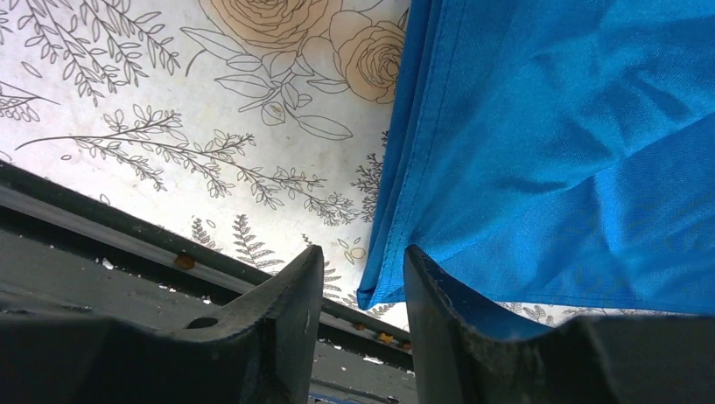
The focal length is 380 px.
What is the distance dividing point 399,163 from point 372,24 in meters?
0.05

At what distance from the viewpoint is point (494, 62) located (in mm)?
112

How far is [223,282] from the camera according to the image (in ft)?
0.66

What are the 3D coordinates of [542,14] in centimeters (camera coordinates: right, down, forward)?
(5.1, -5.2, 10.3)

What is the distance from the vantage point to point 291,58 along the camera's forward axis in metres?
0.12

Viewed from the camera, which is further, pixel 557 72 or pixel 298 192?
pixel 298 192

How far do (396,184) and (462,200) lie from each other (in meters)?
0.03

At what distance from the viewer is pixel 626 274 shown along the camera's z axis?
19.0 centimetres

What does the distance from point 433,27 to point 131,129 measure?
11.1 centimetres

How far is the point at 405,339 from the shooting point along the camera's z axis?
0.24m

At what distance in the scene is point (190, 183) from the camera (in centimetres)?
15.4

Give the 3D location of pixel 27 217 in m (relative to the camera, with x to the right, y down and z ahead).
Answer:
(-0.145, 0.007, 0.167)

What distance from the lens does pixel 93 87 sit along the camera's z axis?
128 millimetres

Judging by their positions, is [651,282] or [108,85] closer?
[108,85]

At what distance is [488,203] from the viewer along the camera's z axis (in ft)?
0.47

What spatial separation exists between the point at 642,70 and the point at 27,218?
246 millimetres

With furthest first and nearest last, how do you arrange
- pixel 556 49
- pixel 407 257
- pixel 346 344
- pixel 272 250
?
pixel 346 344, pixel 272 250, pixel 407 257, pixel 556 49

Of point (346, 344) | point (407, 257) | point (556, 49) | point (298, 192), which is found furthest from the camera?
point (346, 344)

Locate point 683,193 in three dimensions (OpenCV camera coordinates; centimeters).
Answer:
(14.0, -0.4, 15.8)

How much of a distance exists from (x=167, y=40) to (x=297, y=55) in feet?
0.13

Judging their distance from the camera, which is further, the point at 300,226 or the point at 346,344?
the point at 346,344

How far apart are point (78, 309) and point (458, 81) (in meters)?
0.22

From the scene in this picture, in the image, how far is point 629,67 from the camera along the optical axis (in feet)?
0.39
